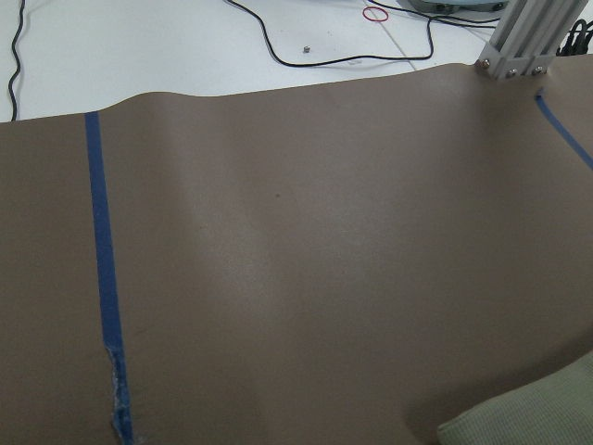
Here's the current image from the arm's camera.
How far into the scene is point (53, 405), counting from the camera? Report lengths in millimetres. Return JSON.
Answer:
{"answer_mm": 220}
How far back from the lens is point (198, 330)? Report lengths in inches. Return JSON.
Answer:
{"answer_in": 9.9}
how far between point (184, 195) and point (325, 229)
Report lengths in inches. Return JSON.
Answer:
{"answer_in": 4.0}
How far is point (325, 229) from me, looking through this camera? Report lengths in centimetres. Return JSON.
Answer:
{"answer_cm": 30.2}
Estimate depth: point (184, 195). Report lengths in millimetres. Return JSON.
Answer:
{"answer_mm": 306}
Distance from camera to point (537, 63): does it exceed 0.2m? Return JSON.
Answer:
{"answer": true}
